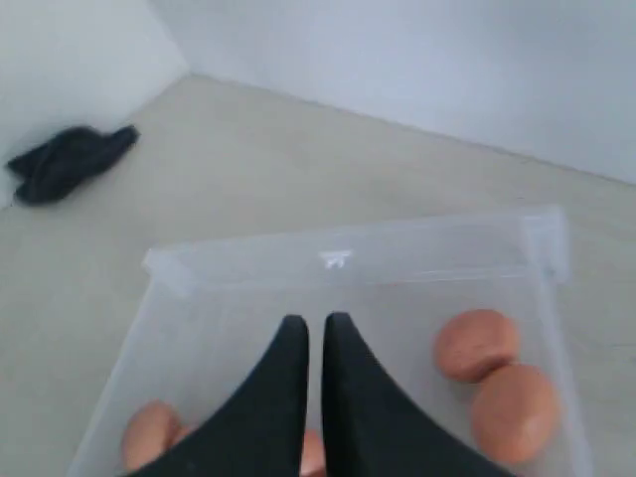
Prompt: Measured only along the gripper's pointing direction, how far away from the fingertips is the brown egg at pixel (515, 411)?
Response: 11.4 cm

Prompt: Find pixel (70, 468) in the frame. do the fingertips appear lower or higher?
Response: higher

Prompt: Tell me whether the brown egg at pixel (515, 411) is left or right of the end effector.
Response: right

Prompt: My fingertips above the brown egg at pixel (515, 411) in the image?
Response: yes

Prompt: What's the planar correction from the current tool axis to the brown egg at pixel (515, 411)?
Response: right by 11.1 cm; down by 12.2 cm

